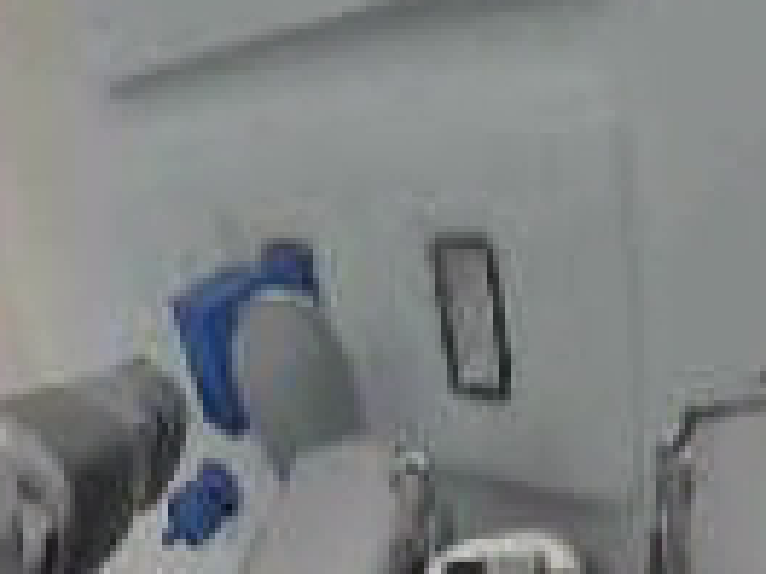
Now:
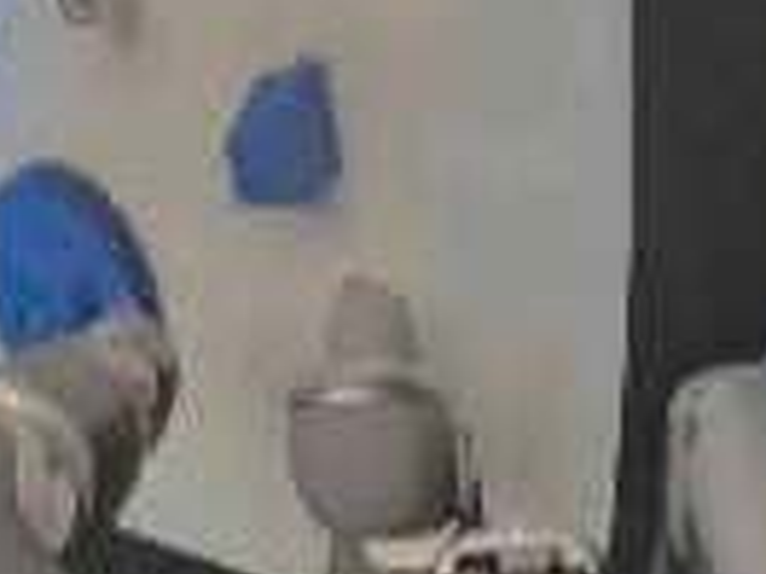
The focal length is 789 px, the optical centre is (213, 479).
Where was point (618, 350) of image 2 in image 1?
out of view
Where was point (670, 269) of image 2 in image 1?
out of view
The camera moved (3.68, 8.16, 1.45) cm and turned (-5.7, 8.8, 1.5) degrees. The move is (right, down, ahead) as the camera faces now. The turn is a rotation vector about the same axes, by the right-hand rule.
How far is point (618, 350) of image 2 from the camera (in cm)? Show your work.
In image 1: out of view, so can't triangulate
Estimated depth ~ 14.0 cm
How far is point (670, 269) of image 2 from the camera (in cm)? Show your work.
In image 1: out of view, so can't triangulate
Estimated depth ~ 12.6 cm
